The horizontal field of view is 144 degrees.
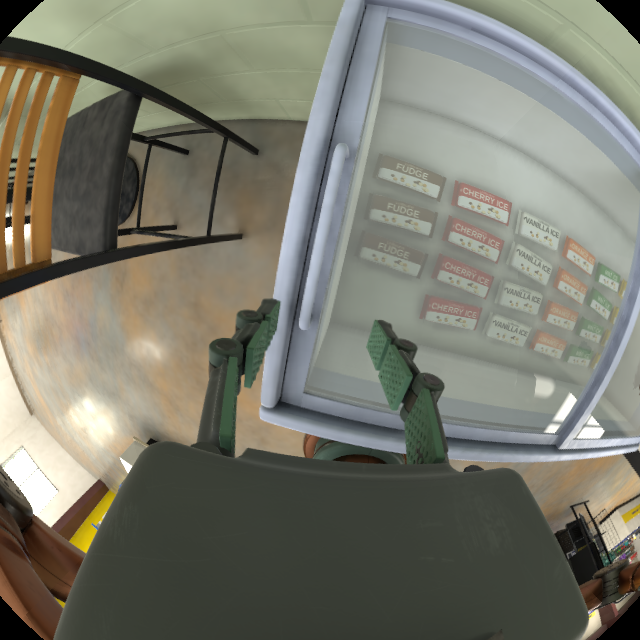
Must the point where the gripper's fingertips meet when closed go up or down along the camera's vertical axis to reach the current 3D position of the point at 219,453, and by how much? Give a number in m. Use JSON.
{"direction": "down", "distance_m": 0.018}

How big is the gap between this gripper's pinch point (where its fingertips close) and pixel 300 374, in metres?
0.19

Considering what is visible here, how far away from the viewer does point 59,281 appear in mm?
1370

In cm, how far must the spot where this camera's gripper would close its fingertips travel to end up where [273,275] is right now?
94.9

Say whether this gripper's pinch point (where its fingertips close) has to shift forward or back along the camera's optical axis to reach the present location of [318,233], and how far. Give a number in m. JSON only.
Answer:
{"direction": "forward", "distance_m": 0.071}

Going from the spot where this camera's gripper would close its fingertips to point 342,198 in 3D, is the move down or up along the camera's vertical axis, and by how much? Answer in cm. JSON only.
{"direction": "up", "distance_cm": 14.6}

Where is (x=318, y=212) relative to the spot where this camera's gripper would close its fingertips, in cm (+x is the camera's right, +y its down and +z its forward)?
(-0.6, -13.2, 10.0)

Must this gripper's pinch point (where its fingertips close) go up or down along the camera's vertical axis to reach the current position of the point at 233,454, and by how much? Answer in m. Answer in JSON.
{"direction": "down", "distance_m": 0.031}

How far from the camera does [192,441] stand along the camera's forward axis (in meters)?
1.61

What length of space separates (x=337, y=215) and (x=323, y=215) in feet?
0.14

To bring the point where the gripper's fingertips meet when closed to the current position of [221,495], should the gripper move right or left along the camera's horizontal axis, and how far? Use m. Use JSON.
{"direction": "left", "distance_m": 0.020}

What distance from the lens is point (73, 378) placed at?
1793 mm

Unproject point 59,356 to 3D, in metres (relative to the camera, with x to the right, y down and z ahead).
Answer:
(-2.892, 0.405, 1.743)

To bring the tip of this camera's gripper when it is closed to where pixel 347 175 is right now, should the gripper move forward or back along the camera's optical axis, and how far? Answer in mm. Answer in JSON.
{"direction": "forward", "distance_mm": 80}

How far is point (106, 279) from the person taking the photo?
1.25 m

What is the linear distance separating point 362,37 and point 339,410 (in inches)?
20.62

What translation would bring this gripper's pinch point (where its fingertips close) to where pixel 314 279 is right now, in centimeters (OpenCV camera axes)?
(-1.0, -5.2, 8.7)

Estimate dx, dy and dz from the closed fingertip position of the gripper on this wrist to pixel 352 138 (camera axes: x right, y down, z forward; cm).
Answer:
(3.2, -21.4, 6.3)

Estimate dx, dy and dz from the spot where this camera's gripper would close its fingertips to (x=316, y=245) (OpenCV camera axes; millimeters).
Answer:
(-7, -85, 75)

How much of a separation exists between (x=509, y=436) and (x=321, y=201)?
48.3 cm
